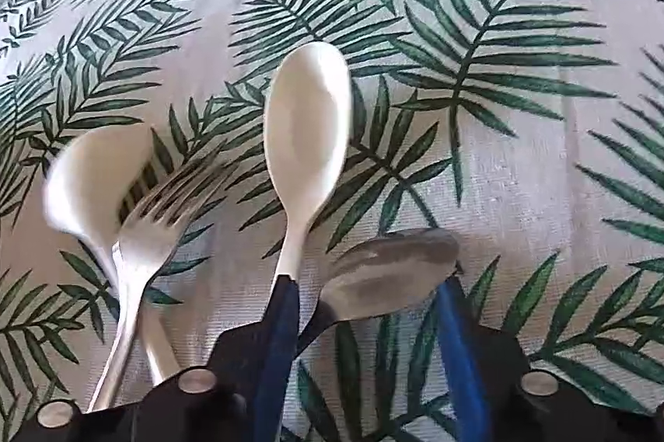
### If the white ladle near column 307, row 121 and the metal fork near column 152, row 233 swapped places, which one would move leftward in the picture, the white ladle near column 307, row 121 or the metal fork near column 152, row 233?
the white ladle

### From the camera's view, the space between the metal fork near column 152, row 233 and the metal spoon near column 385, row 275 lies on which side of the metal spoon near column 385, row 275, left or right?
left

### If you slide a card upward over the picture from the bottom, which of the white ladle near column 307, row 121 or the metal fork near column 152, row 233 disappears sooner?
the metal fork

